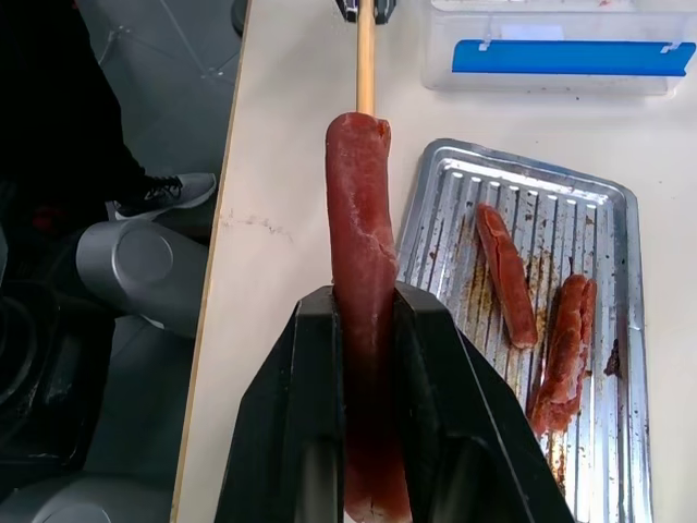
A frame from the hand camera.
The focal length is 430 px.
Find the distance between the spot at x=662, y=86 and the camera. Maybe 29.8 centimeters.
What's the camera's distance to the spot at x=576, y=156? I'd estimate 29.3 centimeters.
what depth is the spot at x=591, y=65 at I'd say 27.7 centimeters.
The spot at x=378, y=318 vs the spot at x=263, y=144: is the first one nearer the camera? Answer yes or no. Yes.
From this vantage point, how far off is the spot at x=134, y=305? The spot at x=134, y=305 sits about 39.0 centimeters away.
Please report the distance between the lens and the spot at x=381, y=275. Close to 8.3 centimeters.
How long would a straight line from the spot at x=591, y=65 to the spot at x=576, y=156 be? The distance is about 5.7 centimeters.
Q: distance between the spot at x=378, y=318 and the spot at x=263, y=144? About 24.5 centimeters, straight-line.
